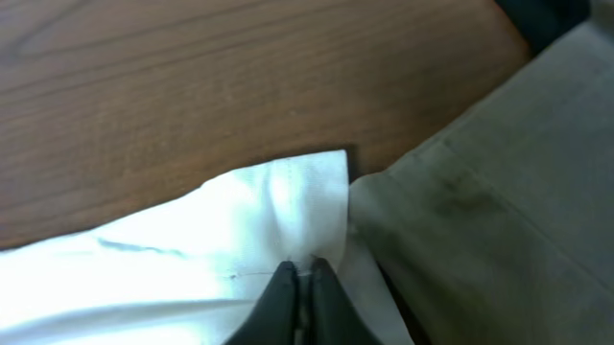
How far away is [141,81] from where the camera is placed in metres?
0.163

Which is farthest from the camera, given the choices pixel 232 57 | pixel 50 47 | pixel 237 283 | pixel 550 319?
pixel 50 47

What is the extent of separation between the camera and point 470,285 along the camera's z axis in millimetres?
88

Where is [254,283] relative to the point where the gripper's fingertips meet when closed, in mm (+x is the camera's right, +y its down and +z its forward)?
(-17, 5, 15)

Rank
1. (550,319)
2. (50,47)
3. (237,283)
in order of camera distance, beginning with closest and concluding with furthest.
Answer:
(550,319)
(237,283)
(50,47)

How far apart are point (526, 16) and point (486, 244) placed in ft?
0.307

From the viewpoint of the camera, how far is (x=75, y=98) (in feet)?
0.560

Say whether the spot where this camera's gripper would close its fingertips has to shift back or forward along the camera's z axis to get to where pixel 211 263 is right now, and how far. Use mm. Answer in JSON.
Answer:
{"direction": "forward", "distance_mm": 22}

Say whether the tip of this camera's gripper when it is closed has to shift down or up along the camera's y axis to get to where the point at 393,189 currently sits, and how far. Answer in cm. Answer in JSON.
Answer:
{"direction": "up", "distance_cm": 2.9}

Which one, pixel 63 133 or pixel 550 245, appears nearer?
pixel 550 245

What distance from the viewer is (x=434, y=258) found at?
94 mm

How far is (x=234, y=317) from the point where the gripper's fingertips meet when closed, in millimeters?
31

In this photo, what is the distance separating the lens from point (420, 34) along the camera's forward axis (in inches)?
5.22

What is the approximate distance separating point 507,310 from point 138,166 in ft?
0.485

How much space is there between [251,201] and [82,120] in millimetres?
112

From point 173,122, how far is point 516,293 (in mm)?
146

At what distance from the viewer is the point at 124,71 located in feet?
0.555

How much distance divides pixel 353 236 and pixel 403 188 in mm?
23

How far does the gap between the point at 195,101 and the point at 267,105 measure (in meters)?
0.038

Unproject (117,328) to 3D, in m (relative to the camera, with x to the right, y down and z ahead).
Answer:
(-0.070, 0.059, 0.116)

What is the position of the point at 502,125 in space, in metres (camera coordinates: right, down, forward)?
(0.066, -0.015, 0.103)

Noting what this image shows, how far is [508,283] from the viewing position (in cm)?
8.5

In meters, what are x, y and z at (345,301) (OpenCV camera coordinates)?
(0.009, 0.029, 0.069)

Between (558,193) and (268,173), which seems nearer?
(558,193)

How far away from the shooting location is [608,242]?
0.081 metres

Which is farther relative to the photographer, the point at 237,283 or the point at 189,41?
the point at 189,41

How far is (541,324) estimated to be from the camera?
0.080 metres
